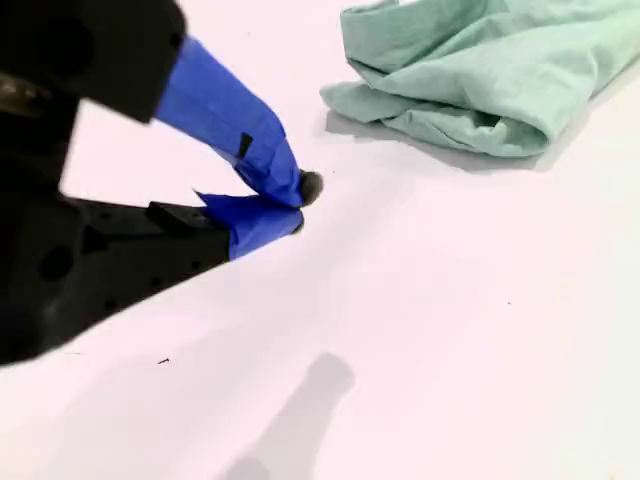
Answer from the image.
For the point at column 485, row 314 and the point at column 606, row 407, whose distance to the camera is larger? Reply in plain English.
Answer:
the point at column 485, row 314
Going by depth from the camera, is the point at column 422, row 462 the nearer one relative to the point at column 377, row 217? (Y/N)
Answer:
Y.
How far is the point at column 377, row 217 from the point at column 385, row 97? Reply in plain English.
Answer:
I'd say 48 mm.
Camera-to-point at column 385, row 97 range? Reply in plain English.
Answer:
Looks like 155 mm.
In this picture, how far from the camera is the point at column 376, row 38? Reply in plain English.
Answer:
Looks like 147 mm.
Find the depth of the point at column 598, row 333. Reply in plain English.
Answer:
Roughly 98 mm from the viewpoint.
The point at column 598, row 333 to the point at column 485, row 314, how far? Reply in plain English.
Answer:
Roughly 28 mm in a straight line.
